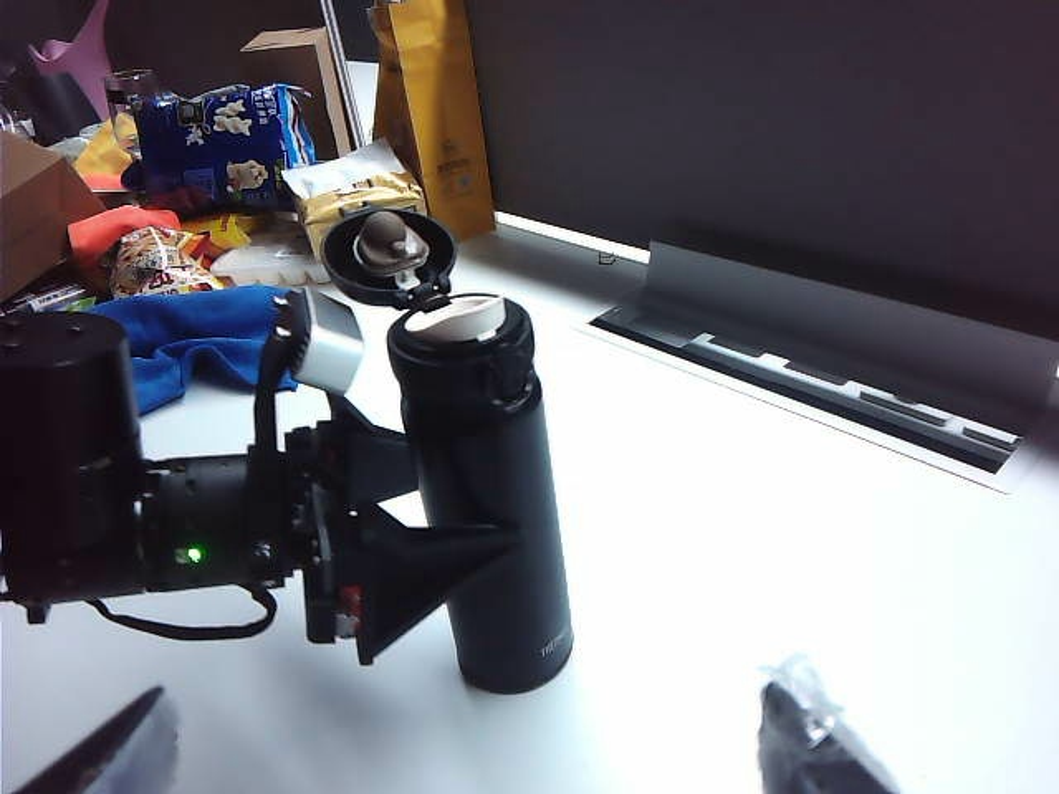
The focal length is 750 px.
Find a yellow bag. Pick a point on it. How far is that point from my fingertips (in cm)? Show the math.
Where the fingertips would meet: at (468, 687), depth ≈ 9.6 cm
Yellow bag: at (434, 108), depth ≈ 87.4 cm
Ahead = object depth − fingertip depth = 87.4 − 9.6 = 77.8 cm
Right of the fingertips ≈ -11.2 cm
Down from the fingertips ≈ -36.9 cm
Total distance = √(ahead² + right² + down²) = √(77.8² + (-11.2)² + (-36.9)²) = 86.8 cm
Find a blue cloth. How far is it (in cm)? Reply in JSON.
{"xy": [182, 330], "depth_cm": 74.7}
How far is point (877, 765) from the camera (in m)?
0.34
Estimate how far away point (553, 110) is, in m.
0.82
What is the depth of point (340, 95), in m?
0.99
